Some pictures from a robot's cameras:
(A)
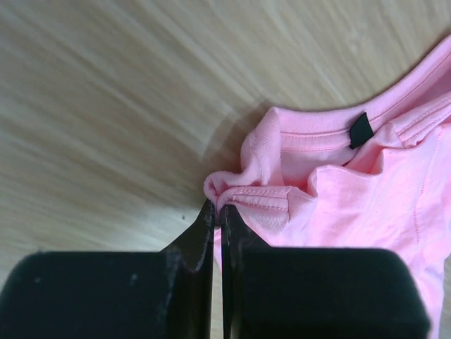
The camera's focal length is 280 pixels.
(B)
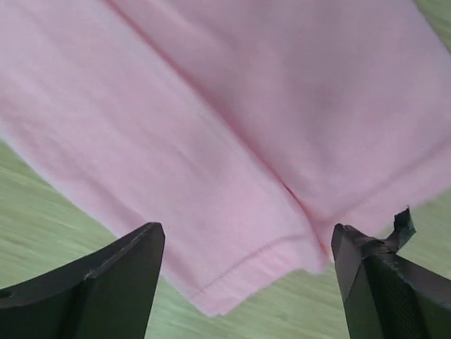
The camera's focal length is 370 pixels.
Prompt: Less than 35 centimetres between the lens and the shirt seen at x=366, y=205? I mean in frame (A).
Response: yep

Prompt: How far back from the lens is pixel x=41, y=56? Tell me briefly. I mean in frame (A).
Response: 9.6 centimetres.

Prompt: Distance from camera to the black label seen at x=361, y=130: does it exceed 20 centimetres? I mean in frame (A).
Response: nope

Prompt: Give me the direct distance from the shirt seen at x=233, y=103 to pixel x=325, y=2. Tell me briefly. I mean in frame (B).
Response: About 6.7 centimetres apart.

